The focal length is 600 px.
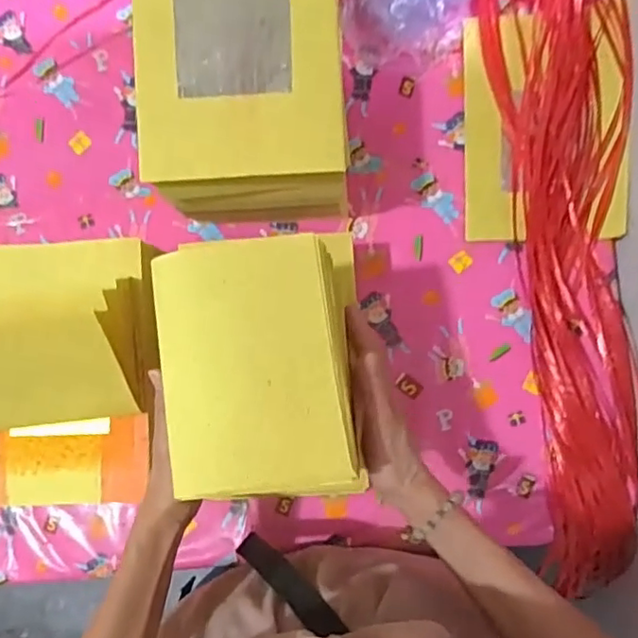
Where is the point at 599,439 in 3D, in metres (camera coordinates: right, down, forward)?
(0.275, 0.121, 0.591)

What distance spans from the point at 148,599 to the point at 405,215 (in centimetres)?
44.8

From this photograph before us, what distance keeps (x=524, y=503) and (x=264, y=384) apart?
363 mm

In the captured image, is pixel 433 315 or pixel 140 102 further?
pixel 433 315

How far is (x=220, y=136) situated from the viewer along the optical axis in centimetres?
48.5

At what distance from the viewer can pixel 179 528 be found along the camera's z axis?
43.8 centimetres

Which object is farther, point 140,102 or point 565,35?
point 565,35

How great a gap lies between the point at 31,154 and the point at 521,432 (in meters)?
0.596

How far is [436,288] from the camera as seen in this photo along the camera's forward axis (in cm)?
64.0

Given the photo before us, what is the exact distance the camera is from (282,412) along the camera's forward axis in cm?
37.7

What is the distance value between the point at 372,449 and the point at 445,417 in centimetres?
21.8

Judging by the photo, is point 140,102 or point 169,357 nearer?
point 169,357

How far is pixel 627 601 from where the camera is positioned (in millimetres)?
618

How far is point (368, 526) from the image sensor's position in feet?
1.982

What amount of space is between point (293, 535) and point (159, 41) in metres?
0.462

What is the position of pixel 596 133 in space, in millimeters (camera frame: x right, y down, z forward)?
(275, -180, 635)

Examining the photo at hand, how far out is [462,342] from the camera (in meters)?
0.633

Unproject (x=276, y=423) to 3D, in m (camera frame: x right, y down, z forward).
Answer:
(-0.027, 0.067, 0.375)

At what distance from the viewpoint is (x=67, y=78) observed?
0.674 m

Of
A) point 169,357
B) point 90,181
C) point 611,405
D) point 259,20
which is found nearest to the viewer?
point 169,357

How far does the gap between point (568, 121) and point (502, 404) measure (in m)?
0.291

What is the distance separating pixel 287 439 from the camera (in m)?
0.373

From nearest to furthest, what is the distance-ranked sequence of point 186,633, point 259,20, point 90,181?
point 186,633, point 259,20, point 90,181
